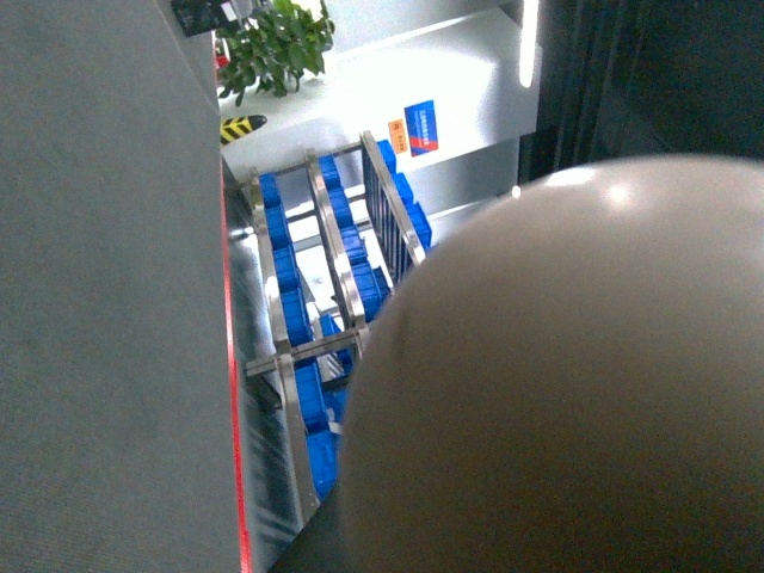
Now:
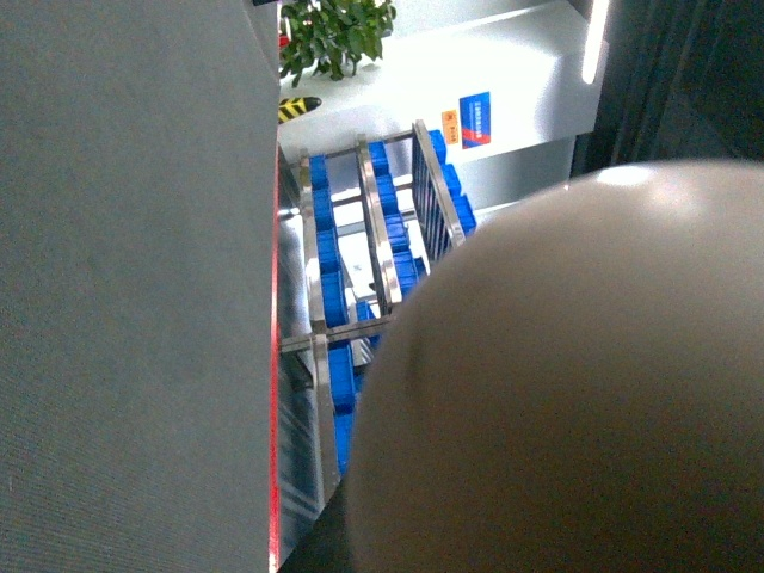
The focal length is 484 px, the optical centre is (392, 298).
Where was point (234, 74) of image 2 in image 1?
[170, 112]
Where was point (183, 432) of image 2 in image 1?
[141, 498]
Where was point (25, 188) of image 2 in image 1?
out of view
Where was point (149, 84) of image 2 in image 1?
[78, 139]
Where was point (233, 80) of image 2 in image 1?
[169, 118]
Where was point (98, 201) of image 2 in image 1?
[30, 273]
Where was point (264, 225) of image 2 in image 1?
[213, 262]
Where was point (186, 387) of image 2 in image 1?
[141, 449]
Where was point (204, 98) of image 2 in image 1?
[139, 143]
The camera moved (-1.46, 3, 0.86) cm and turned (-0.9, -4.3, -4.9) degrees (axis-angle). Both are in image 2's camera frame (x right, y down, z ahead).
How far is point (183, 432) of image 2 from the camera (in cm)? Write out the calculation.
Same point in image 1: (141, 498)
Lens distortion: small
Without the rotation = (141, 498) rotated by (0.9, 4.3, 4.9) degrees = (172, 463)
Parallax in y = 463 - 432 = 31 px
Pixels from centre = 463 - 298 = 165 px
Depth = (focal length * move down - pixels from centre * move ahead) / parallax = (484 * 3 - 165 * 0.86) / 31 = (1452 - 141.9) / 31 = 1310.1 / 31 = 42.3 cm
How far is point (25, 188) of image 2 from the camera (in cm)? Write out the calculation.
Same point in image 1: out of view, so can't triangulate
Depth by eye ~ 30.7 cm
